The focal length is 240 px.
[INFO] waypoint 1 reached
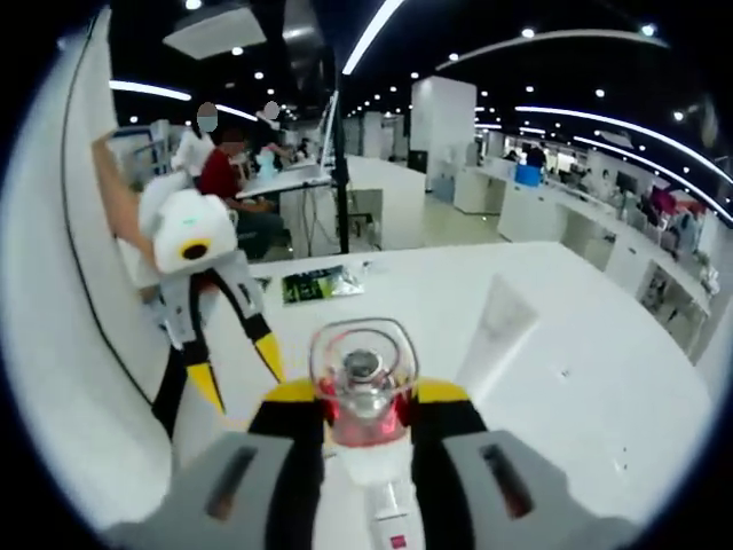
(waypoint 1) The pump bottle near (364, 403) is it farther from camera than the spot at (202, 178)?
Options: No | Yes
No
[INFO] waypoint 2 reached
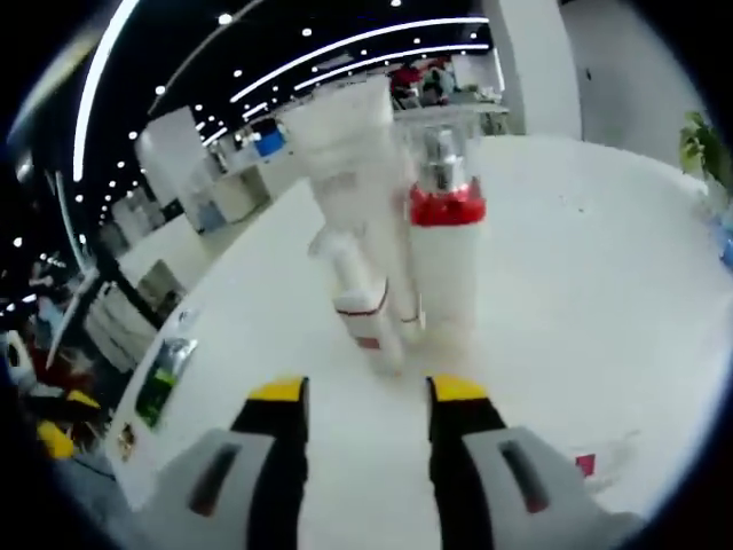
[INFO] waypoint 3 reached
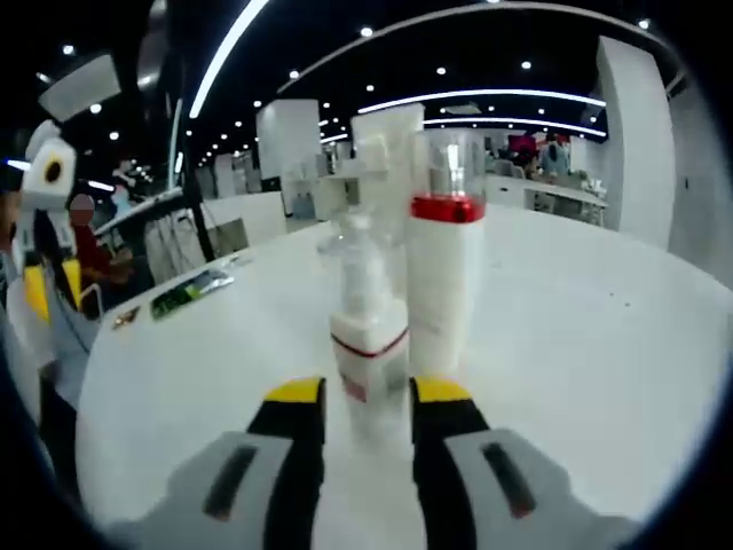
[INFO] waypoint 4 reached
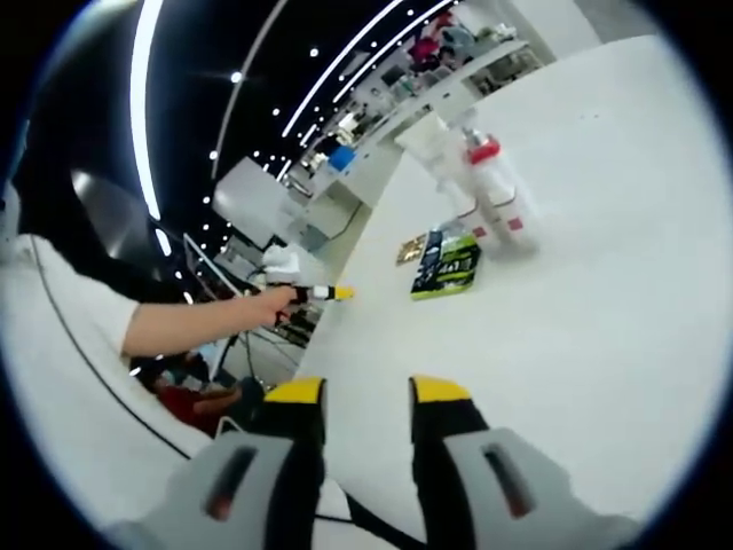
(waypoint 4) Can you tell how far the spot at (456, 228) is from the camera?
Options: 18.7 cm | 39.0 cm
39.0 cm
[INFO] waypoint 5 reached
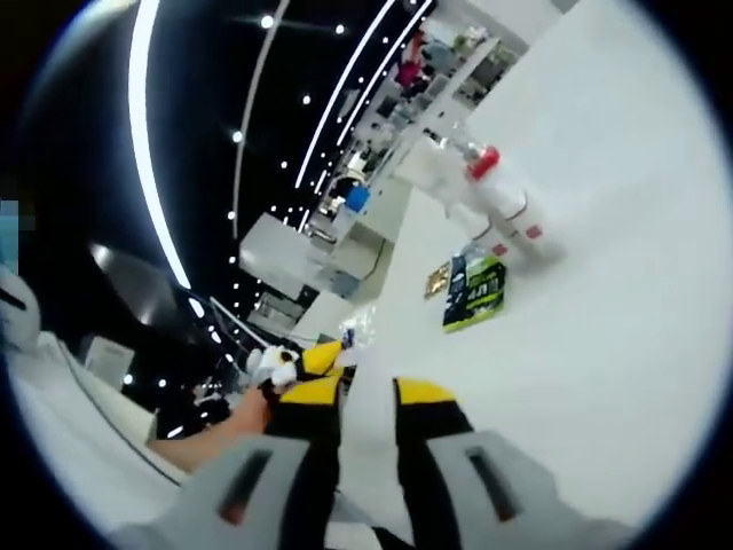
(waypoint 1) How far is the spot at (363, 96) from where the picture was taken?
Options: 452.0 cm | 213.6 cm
452.0 cm
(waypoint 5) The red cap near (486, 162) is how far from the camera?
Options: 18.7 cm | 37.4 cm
18.7 cm
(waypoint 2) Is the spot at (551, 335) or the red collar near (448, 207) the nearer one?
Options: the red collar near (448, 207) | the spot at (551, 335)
the red collar near (448, 207)
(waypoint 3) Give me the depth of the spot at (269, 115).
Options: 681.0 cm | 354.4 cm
354.4 cm
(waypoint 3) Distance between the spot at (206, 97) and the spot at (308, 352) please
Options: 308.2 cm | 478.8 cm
478.8 cm
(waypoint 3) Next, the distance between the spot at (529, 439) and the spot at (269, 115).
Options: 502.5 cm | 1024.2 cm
502.5 cm
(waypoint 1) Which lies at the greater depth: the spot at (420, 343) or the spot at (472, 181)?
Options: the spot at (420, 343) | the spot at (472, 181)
the spot at (472, 181)
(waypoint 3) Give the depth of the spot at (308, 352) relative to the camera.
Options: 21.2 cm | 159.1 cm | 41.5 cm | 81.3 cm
21.2 cm
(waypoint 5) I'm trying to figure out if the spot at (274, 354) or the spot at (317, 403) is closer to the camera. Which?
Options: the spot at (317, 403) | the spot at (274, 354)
the spot at (317, 403)
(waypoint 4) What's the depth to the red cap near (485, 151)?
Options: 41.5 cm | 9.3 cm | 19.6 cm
19.6 cm
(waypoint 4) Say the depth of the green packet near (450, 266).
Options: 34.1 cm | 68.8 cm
34.1 cm
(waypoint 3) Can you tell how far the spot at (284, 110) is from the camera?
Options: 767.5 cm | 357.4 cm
357.4 cm
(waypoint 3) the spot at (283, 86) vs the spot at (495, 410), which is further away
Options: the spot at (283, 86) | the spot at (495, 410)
the spot at (283, 86)
